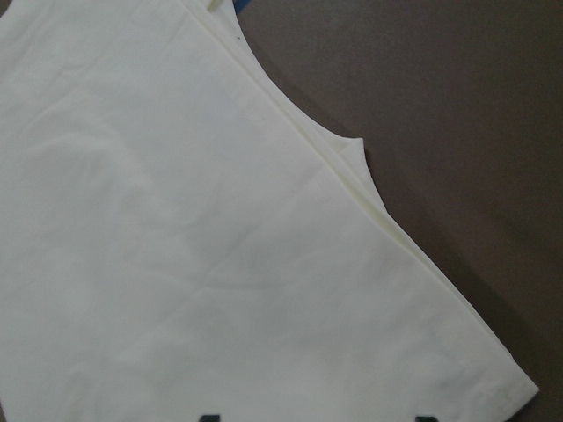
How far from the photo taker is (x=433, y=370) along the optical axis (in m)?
0.205

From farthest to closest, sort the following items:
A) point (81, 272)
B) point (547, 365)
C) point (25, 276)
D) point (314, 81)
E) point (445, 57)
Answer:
point (25, 276)
point (81, 272)
point (314, 81)
point (445, 57)
point (547, 365)

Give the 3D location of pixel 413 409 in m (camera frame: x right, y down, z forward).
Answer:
(0.066, 0.101, 0.206)

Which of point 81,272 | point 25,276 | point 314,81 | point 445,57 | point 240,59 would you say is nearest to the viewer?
point 445,57

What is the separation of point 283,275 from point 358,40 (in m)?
0.153

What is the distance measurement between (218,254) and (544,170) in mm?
189

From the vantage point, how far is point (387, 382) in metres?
0.212

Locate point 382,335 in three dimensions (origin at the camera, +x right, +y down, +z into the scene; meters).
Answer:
(0.053, 0.067, 0.218)

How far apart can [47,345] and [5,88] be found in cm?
25.1

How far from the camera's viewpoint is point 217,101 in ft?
0.931

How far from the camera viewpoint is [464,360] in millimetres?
201

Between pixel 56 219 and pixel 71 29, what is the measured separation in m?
0.175

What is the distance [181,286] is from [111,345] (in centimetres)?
6.7

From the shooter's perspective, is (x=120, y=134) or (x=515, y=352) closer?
(x=515, y=352)

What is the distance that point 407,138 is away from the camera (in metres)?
0.232

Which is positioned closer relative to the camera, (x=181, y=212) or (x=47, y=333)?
(x=181, y=212)

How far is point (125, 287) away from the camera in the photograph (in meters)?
0.286

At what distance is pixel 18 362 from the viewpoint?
313 mm

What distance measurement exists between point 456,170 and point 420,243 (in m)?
0.044

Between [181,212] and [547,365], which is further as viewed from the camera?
[181,212]

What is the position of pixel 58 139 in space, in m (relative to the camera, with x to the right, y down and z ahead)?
(-0.190, -0.060, 0.345)

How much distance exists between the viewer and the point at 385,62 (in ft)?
0.803

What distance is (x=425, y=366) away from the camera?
207 mm
